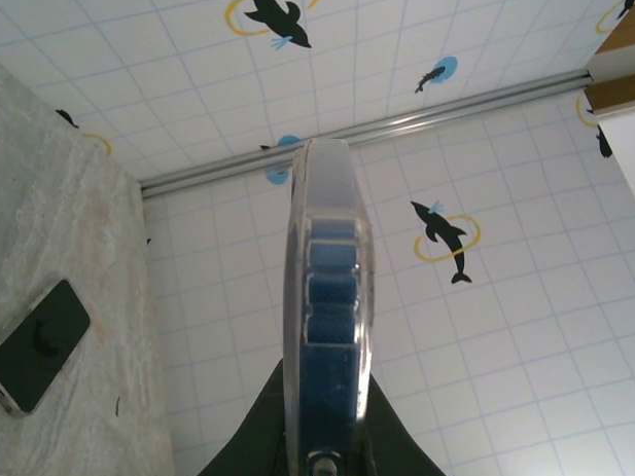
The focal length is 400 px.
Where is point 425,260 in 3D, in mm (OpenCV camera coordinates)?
(209, 44, 782)

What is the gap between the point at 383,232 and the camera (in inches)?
31.58

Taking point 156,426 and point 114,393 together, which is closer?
point 114,393

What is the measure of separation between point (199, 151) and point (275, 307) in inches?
13.31

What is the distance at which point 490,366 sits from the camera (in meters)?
0.724

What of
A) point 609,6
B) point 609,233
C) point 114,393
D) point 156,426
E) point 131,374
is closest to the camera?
point 114,393

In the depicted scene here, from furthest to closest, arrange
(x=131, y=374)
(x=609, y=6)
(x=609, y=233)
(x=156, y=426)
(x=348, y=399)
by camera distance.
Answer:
(x=609, y=233) → (x=609, y=6) → (x=156, y=426) → (x=131, y=374) → (x=348, y=399)

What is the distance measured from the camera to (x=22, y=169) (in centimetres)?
45.7

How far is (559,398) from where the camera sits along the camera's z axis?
703 millimetres

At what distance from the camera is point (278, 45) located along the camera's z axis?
0.582 metres

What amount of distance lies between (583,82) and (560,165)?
188 mm

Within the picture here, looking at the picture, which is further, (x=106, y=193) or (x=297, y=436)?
(x=106, y=193)

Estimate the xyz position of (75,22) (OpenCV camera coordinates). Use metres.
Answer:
(-0.284, -0.254, 0.467)

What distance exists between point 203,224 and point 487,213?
1.881 feet

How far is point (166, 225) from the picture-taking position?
833 millimetres

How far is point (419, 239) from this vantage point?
0.794m

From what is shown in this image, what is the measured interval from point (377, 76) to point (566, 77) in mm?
444

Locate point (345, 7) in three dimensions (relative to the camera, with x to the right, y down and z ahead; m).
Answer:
(0.038, -0.315, 0.548)

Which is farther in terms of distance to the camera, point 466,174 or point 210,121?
point 466,174

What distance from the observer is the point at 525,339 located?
2.404 feet

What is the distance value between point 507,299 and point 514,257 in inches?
3.28

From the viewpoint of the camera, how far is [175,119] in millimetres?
679

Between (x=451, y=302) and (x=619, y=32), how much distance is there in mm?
1007
